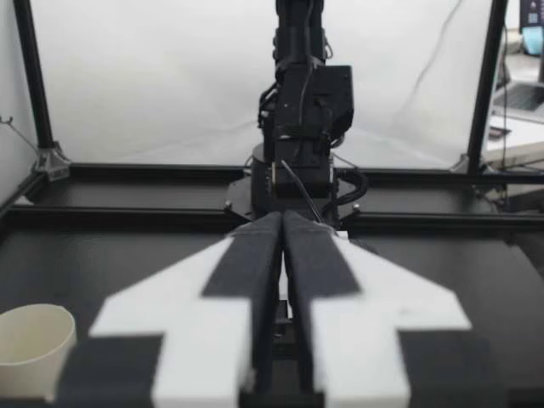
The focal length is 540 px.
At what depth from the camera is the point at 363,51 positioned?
32.06 inches

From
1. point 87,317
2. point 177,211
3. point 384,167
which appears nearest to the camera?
point 87,317

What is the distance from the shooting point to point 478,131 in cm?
83.7

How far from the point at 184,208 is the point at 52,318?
0.270 metres

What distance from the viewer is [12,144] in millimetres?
703

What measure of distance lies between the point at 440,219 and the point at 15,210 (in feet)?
1.780

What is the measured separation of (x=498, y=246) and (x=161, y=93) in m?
0.516

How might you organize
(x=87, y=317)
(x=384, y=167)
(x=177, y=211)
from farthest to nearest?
1. (x=384, y=167)
2. (x=177, y=211)
3. (x=87, y=317)

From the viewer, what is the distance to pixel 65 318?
0.449 metres

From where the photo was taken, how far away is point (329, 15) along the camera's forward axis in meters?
0.788

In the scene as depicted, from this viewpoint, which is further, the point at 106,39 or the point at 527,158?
the point at 527,158

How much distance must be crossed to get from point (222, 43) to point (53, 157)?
288 millimetres

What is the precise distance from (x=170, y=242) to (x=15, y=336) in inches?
9.34

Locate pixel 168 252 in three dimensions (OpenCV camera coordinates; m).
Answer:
(-0.141, 0.060, 0.639)

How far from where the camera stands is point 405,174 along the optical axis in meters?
0.836

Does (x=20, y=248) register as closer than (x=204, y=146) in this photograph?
Yes

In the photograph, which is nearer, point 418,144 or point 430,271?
point 430,271

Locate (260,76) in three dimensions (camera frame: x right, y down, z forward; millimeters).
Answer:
(-42, -187, 811)

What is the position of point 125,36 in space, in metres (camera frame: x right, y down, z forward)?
(-0.230, -0.232, 0.761)

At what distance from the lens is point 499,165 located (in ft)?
3.114

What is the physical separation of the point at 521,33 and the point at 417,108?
0.635 meters

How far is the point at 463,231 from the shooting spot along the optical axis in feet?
2.305

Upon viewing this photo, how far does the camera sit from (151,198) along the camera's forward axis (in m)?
0.739
